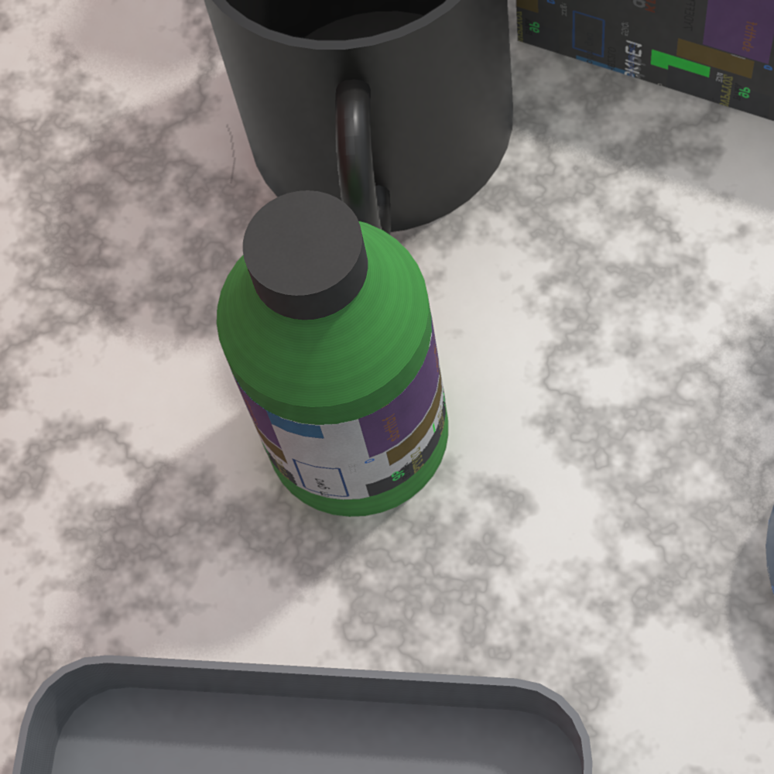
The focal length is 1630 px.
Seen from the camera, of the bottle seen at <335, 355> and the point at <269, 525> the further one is the point at <269, 525>.
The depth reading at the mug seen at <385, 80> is 0.465 meters.
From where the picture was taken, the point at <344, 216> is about 0.406 meters away.
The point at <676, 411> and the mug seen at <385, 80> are 0.136 meters apart.
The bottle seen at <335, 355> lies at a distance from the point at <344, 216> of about 0.036 meters.
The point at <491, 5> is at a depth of 0.473 meters.
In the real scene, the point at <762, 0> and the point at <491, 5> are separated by 0.085 meters, point to point.
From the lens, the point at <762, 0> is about 0.492 meters away.
